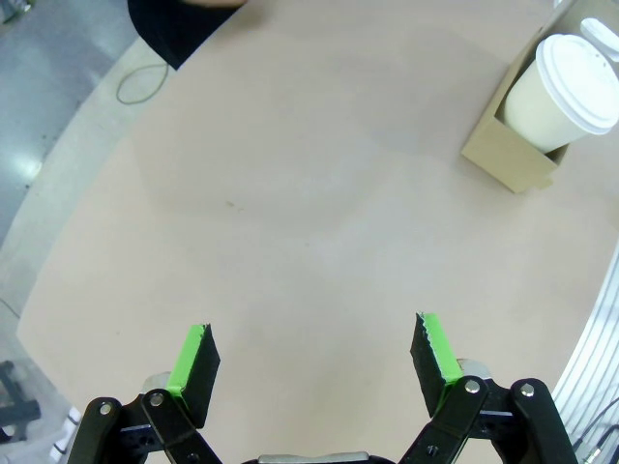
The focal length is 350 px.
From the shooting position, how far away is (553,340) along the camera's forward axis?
32.6cm

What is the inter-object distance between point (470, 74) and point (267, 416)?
46.8 centimetres

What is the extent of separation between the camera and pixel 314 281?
13.79 inches

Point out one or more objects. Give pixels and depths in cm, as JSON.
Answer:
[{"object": "carrier", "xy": [505, 154], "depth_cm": 30.5}]

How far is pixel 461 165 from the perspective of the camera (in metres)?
0.36

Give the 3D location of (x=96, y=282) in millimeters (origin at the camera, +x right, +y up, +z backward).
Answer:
(-252, -54, -360)

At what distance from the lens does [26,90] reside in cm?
153.3

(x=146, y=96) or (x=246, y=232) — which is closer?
(x=246, y=232)

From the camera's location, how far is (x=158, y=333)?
13.70 inches

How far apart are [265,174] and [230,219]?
0.201 feet

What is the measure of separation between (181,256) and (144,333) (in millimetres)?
96

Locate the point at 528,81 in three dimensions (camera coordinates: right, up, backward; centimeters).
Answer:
(18.0, 12.7, -22.8)

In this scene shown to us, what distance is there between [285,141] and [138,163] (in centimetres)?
18.0

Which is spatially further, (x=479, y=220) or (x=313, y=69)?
(x=313, y=69)

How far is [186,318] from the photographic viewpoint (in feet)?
1.15

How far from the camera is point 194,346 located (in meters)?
0.12

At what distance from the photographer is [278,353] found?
0.34 meters

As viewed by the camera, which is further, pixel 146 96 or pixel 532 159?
pixel 146 96
